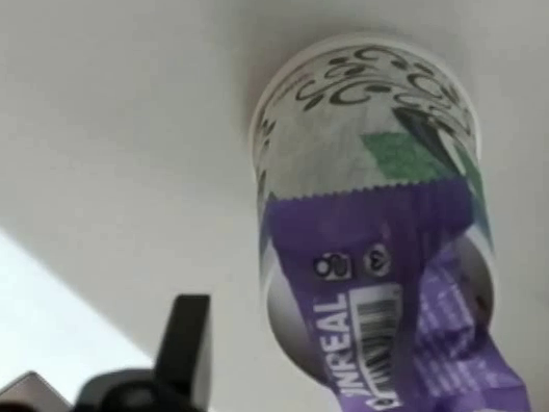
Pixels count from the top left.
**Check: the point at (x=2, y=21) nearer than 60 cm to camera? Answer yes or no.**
yes

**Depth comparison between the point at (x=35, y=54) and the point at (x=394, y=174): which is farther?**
point at (x=35, y=54)

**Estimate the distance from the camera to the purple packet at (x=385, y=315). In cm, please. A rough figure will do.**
18

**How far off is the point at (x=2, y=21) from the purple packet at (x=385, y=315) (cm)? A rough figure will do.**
20

